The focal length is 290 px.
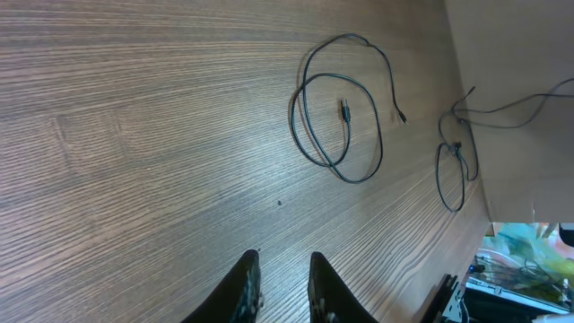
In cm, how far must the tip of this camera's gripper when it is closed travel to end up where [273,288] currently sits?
23.4

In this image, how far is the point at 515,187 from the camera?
0.830 meters

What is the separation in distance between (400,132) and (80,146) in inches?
19.45

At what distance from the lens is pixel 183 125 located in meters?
0.260

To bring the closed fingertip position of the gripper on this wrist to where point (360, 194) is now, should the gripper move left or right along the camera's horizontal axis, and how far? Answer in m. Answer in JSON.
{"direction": "right", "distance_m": 0.110}

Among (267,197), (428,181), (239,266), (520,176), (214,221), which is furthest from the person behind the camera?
(520,176)

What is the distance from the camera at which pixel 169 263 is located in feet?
0.783

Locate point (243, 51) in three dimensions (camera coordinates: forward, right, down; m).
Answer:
(0.315, -0.048, -0.120)

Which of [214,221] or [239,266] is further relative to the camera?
[214,221]

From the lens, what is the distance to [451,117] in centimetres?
75.2

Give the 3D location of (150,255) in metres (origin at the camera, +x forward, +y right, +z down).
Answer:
(0.229, -0.109, 0.074)

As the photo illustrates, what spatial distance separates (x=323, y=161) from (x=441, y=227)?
1.322ft

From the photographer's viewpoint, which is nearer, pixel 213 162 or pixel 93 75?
pixel 93 75

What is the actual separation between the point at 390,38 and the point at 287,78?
1.041ft

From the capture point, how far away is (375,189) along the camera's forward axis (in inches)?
18.20

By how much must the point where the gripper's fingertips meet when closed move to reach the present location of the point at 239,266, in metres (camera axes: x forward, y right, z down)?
(-0.016, -0.012, -0.005)

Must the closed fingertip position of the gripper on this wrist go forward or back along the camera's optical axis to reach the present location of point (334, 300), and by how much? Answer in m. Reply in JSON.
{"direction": "back", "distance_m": 0.033}

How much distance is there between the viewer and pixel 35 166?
189mm

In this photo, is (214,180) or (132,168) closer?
(132,168)

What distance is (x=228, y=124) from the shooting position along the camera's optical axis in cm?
29.1

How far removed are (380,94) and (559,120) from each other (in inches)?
22.46

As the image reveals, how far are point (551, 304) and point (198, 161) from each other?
1.968 metres

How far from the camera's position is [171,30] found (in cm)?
26.2

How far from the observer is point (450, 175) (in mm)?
701

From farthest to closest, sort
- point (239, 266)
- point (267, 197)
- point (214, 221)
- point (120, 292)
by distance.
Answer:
point (267, 197), point (214, 221), point (120, 292), point (239, 266)

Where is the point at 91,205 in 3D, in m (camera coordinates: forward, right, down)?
(0.207, -0.140, 0.031)

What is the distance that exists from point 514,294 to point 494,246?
0.856m
